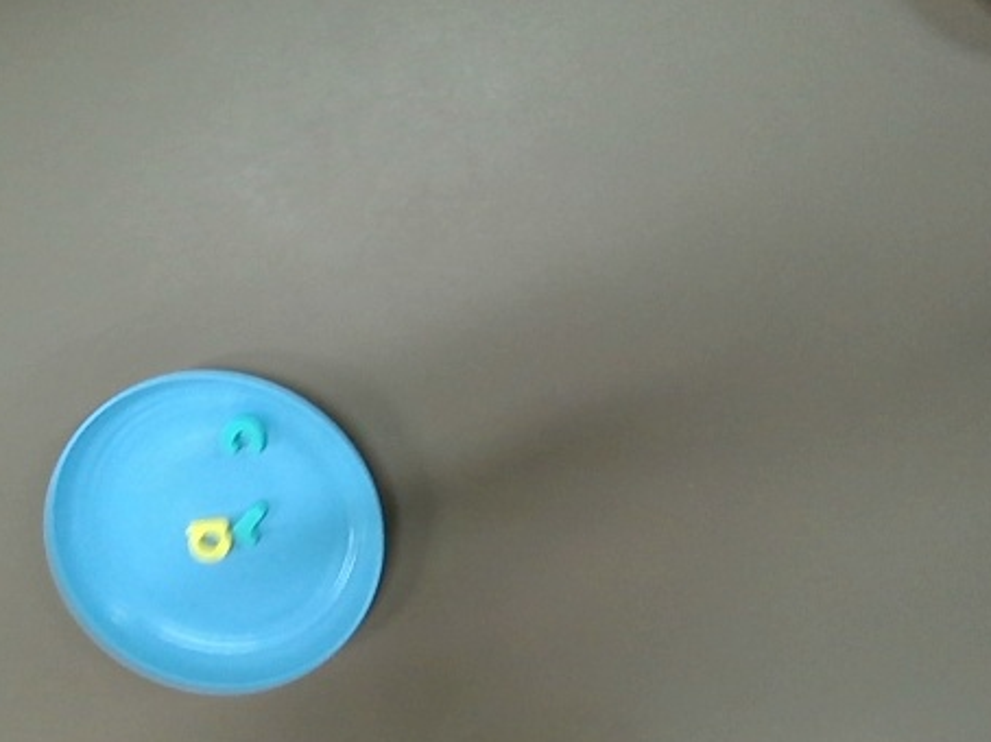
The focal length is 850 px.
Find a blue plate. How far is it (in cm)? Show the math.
Location: (239, 612)
Opposite edges: (96, 412), (335, 651)
Size in pixels = √((335 - 96)² + (651 - 412)²) = 338 px
Real size ≈ 19.8 cm
Distance = focal length · real size / size in pixels = 850 · 19.8 / 338 = 49.8 cm
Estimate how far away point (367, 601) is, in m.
0.496
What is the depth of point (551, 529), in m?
0.506
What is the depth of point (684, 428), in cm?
48.7
